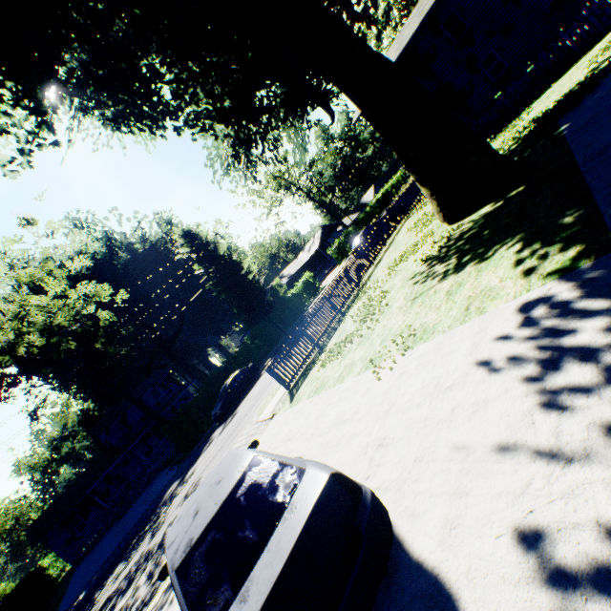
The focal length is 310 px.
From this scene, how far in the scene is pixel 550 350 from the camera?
3330 millimetres

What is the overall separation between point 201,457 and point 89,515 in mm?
27577

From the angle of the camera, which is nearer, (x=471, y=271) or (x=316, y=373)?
(x=471, y=271)

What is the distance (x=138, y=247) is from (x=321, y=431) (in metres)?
48.5

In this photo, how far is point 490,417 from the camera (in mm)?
3324

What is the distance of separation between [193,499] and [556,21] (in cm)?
2817

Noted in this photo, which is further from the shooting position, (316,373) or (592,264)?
(316,373)

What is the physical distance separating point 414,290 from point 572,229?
162 inches

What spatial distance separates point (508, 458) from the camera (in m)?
2.82

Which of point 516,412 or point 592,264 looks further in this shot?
point 592,264

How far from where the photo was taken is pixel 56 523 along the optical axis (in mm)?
30812

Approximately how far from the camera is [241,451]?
13.3ft

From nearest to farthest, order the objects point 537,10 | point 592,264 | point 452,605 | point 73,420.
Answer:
point 452,605
point 592,264
point 537,10
point 73,420

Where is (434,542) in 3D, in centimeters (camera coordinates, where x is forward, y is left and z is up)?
(280, -119, -217)

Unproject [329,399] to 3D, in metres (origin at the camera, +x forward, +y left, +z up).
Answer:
(7.70, -0.61, -2.37)

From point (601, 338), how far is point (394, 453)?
266 cm

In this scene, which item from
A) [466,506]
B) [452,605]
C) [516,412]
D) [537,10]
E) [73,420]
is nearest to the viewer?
[452,605]

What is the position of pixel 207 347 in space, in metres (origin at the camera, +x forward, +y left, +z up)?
(71.19, 22.80, -9.68)

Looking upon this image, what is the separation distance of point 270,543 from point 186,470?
1904 cm

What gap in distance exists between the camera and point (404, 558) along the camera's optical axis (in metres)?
2.93

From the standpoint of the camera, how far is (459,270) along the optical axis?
277 inches

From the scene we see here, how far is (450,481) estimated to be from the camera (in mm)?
3145

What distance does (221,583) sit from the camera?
8.57 ft
